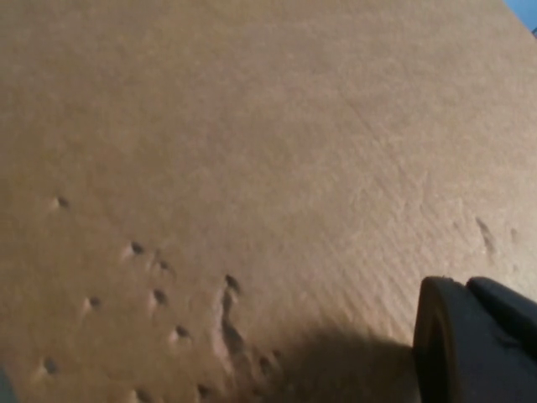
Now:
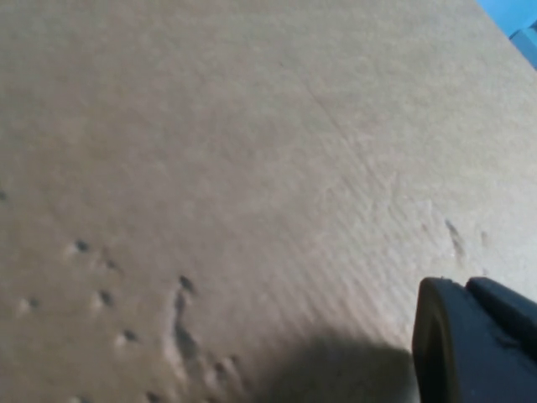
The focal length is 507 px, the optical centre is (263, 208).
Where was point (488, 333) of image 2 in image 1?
on the gripper
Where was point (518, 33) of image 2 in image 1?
out of view
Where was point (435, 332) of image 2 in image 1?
on the gripper
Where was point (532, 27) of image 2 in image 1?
out of view
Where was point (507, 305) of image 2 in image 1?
on the gripper
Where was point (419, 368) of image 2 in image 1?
on the gripper
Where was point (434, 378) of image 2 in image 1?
on the gripper
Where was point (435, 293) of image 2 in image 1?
on the gripper
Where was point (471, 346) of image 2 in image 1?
on the gripper
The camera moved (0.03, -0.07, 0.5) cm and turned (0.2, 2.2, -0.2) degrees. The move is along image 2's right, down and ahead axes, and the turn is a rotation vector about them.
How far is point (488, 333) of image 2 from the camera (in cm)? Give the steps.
Same point in image 1: it moves with the camera, so can't triangulate
Depth by eye ≈ 8.9 cm
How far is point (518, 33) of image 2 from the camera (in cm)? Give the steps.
Same point in image 1: out of view, so can't triangulate
Depth by eye ≈ 116.6 cm
